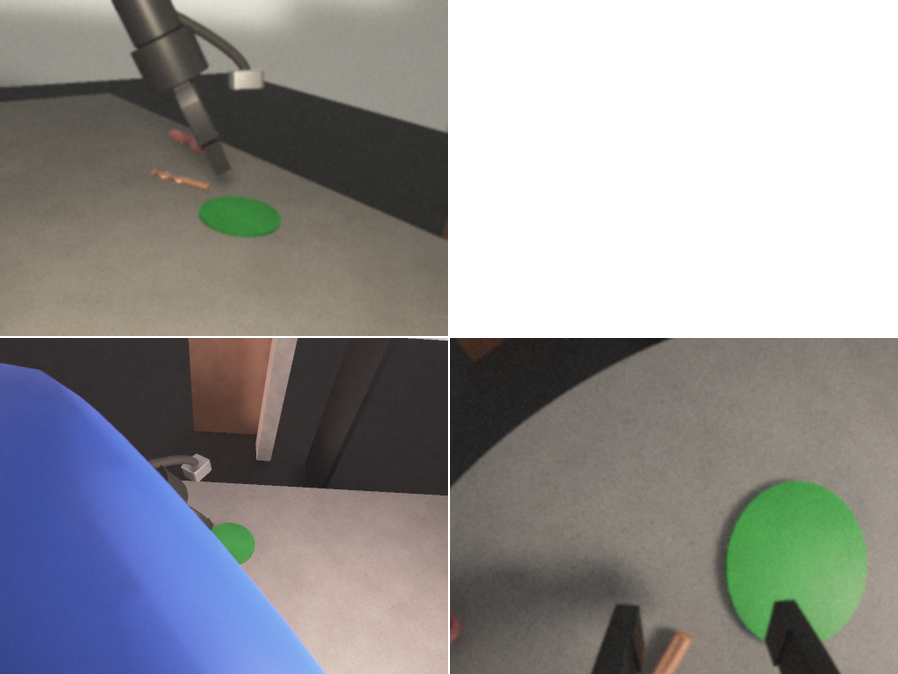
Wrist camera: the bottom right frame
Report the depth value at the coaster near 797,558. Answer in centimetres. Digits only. 13.2
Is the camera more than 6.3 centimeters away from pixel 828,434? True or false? true
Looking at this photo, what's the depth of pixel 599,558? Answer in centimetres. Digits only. 12.9
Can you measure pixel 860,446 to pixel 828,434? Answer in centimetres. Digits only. 3.1
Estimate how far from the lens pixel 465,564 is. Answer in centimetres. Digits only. 12.1
